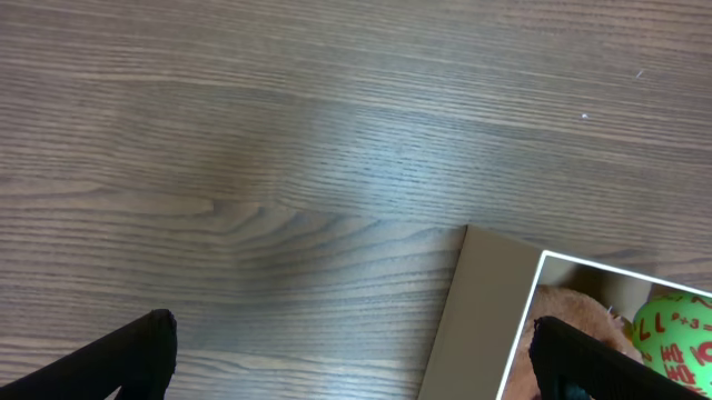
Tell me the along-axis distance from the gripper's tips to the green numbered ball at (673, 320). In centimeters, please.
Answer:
10.1 cm
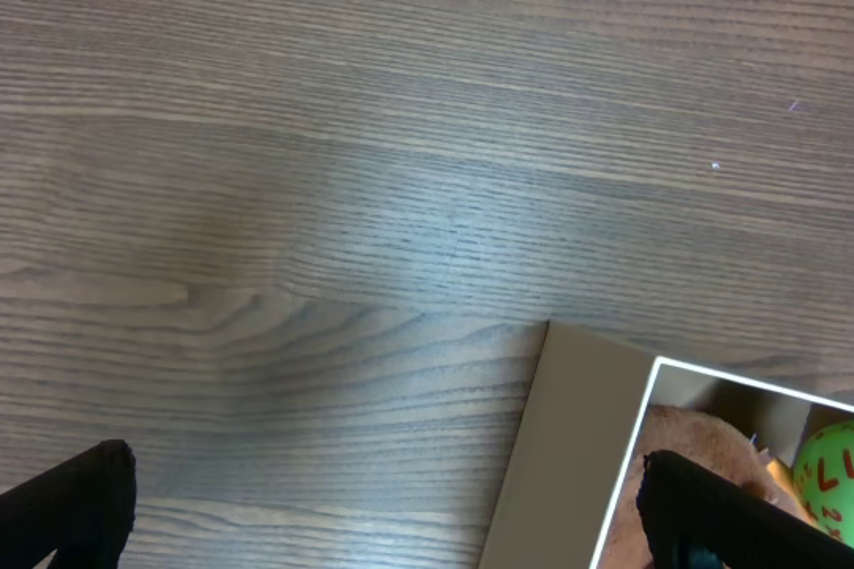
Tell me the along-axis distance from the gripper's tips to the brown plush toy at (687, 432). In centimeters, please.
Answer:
11.5 cm
